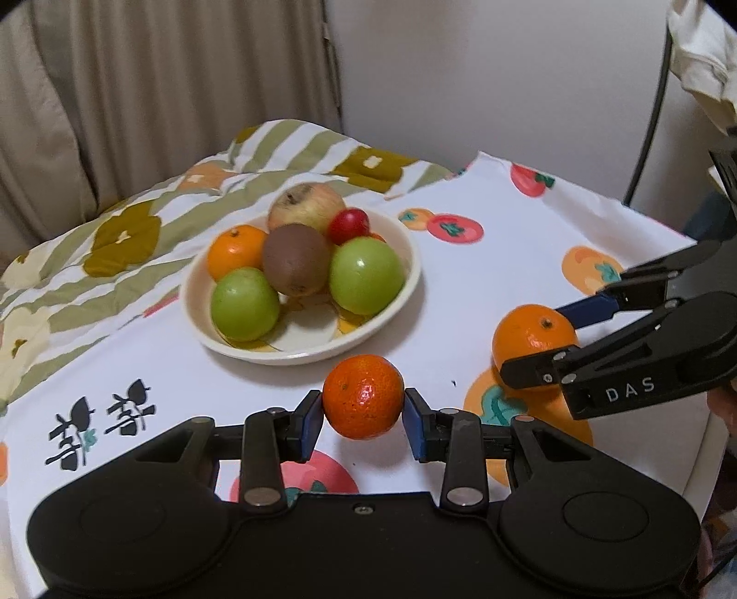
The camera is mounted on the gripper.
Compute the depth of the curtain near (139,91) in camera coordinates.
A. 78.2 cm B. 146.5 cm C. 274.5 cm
A. 78.2 cm

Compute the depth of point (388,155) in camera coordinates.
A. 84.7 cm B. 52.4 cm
A. 84.7 cm

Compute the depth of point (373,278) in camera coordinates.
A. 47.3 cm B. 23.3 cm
B. 23.3 cm

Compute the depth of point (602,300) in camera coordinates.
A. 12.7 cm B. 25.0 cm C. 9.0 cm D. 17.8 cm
D. 17.8 cm

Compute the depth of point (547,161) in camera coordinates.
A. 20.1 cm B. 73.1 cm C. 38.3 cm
B. 73.1 cm

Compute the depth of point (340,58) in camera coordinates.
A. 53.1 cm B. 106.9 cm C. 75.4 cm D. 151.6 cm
B. 106.9 cm

